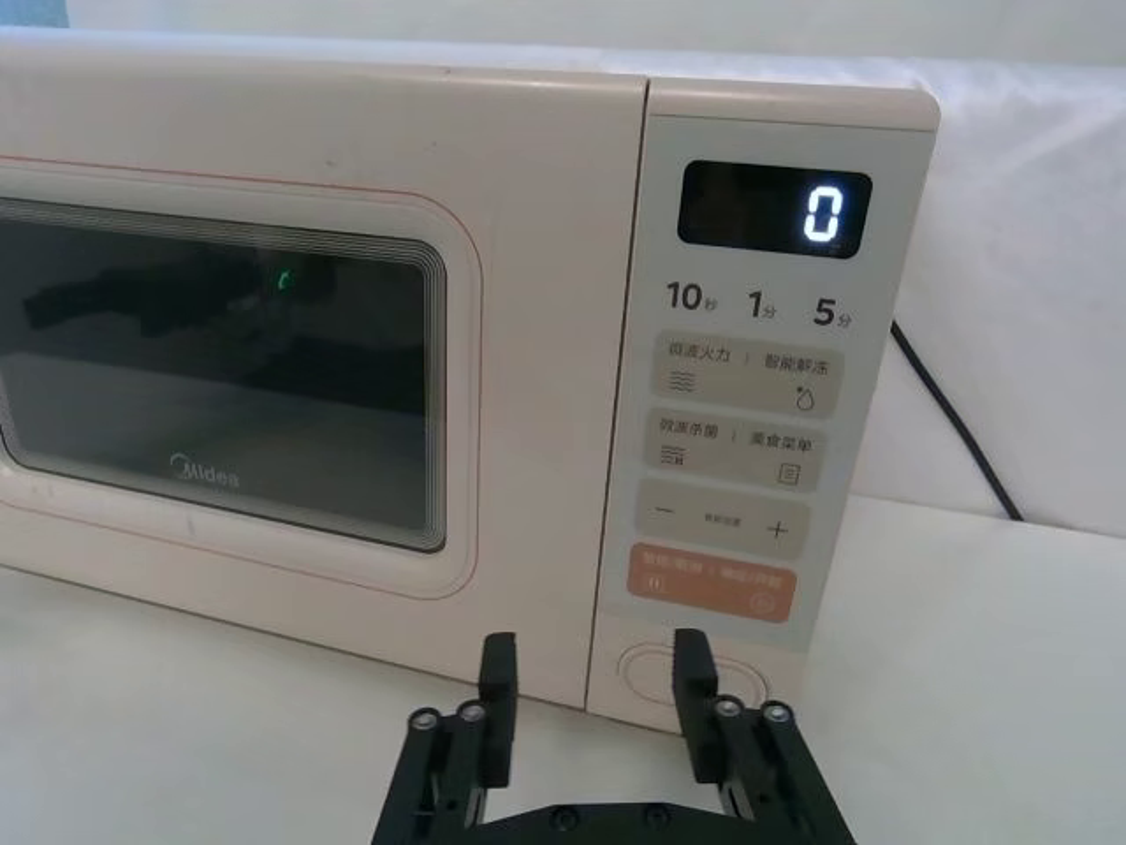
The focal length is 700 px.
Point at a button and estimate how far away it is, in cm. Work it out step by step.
Location: (725, 370)
Opposite edges: (655, 359), (840, 387)
Size in pixels = √((840 - 655)² + (387 - 359)²) = 187 px
True size ≈ 5.9 cm
Depth = focal length · true size / size in pixels = 700 · 5.9 / 187 = 22.1 cm
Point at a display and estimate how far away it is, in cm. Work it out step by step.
Location: (741, 206)
Opposite edges: (680, 200), (864, 217)
Size in pixels = √((864 - 680)² + (217 - 200)²) = 185 px
True size ≈ 5.3 cm
Depth = focal length · true size / size in pixels = 700 · 5.3 / 185 = 20.1 cm
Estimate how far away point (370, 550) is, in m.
0.29
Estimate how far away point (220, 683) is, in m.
0.31
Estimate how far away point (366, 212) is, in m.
0.24
